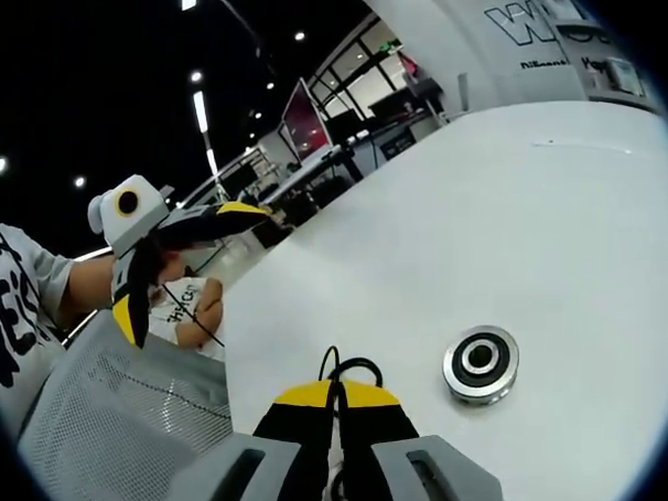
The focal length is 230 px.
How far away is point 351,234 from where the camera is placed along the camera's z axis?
367mm

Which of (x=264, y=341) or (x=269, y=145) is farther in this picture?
(x=269, y=145)

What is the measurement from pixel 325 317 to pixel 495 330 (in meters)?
0.161

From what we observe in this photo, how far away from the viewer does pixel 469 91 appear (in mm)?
1391

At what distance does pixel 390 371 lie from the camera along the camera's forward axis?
13.5cm

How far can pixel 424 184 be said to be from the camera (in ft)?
1.208

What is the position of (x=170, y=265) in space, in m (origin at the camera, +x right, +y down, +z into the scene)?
(-0.188, 0.014, 0.220)

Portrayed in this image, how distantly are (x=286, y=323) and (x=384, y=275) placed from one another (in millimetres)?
123

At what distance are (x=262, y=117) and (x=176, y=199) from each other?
7.753ft

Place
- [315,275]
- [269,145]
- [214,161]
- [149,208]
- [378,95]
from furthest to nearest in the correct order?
[269,145], [214,161], [378,95], [315,275], [149,208]

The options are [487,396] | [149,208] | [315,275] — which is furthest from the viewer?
[315,275]

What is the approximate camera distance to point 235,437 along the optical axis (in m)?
0.046

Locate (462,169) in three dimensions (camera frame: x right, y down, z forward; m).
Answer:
(0.217, -0.141, 0.338)

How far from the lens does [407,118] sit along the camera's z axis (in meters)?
1.806

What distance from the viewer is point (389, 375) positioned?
0.133 metres

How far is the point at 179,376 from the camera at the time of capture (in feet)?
0.632

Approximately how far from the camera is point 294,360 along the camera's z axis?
194 millimetres

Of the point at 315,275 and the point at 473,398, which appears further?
the point at 315,275

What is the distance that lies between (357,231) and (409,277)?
0.555 ft

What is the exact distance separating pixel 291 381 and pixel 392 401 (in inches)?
4.95

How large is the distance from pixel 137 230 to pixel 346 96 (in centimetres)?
406.5

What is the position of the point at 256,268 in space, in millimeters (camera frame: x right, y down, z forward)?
(-180, 41, 519)
